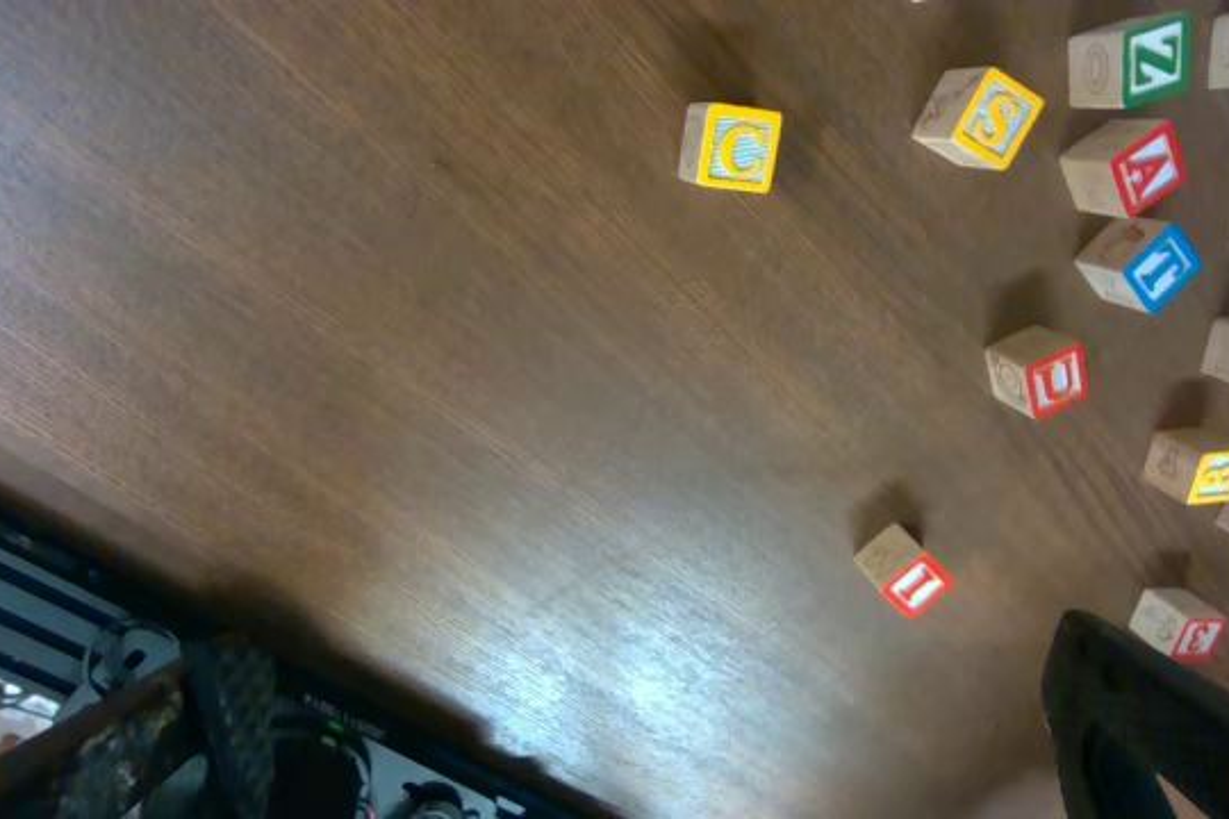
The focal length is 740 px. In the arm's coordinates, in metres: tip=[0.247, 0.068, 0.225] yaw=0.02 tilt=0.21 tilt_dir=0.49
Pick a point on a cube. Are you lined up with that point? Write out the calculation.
Cube: pixel (1036, 360)
Where the gripper would land: (532, 295)
Offset right in the image ~ 0.228 m
Offset up in the image ~ -0.032 m
Image right, in the arm's axes = (cos(yaw), sin(yaw)) = (cos(0.02), sin(0.02)) = (1.000, 0.020)
Image up, in the arm's axes = (-sin(yaw), cos(yaw)) = (-0.020, 1.000)
Move = offset right * image right + offset up * image up = 0.228 * (1.000, 0.020) + (-0.032) * (-0.020, 1.000) = (0.229, -0.027) m
Goal = tip + move = (0.247, 0.068) + (0.229, -0.027) = (0.476, 0.041) m
Distance to move = sqrt(0.229**2 + (-0.027)**2) = 0.231 m
Lined up (within 0.02 m)? 0.231 >= 0.02, so no
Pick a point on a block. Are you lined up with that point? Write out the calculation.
Block: pixel (982, 112)
Where the gripper would land: (532, 295)
Offset right in the image ~ 0.178 m
Offset up in the image ~ 0.074 m
Image right, in the arm's axes = (cos(yaw), sin(yaw)) = (cos(0.02), sin(0.02)) = (1.000, 0.020)
Image up, in the arm's axes = (-sin(yaw), cos(yaw)) = (-0.020, 1.000)
Move = offset right * image right + offset up * image up = 0.178 * (1.000, 0.020) + 0.074 * (-0.020, 1.000) = (0.177, 0.078) m
Goal = tip + move = (0.247, 0.068) + (0.177, 0.078) = (0.424, 0.146) m
Distance to move = sqrt(0.177**2 + 0.078**2) = 0.193 m
Lined up (within 0.02 m)? 0.193 >= 0.02, so no
